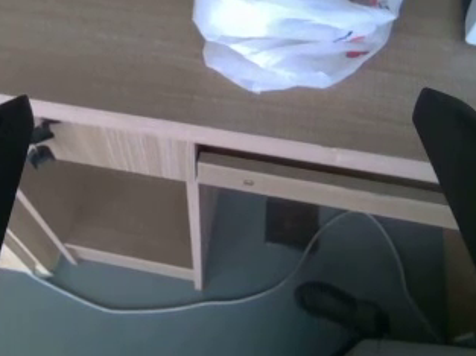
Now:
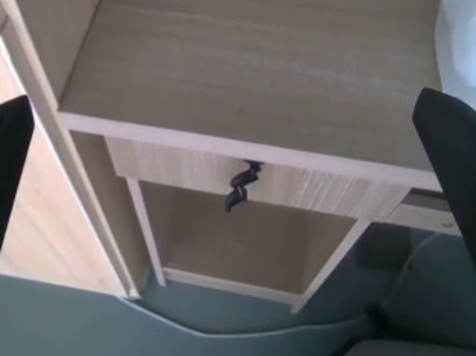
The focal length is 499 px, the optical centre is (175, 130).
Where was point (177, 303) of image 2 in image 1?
[86, 281]
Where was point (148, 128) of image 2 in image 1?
out of view
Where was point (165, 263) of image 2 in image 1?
[65, 240]
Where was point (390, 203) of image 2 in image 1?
[187, 161]
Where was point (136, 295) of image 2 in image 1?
[46, 273]
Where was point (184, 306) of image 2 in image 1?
[93, 283]
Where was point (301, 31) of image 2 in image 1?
out of view
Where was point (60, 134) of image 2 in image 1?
out of view
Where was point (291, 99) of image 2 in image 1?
[72, 59]
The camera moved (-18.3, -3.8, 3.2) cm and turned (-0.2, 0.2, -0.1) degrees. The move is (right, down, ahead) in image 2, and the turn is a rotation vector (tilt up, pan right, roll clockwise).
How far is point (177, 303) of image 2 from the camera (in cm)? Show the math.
In image 1: (86, 281)
Lens distortion: small
With the camera's turn undone = (86, 281) rotated by (0.2, -0.2, 0.1) degrees = (84, 279)
Parallax in x = 84 − 177 = -93 px
Pixels from centre = 84 − 175 = -91 px
Depth = (focal length × move right − pixels from centre × move ahead) ÷ parallax = (499 × (-18.3) − (-91) × 3.2) ÷ (-93) = (-9131.7 − (-291.2)) ÷ (-93) = -8840.5 ÷ (-93) = 95.1 cm
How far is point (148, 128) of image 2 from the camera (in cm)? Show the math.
In image 1: out of view, so can't triangulate
Depth ≈ 39.1 cm
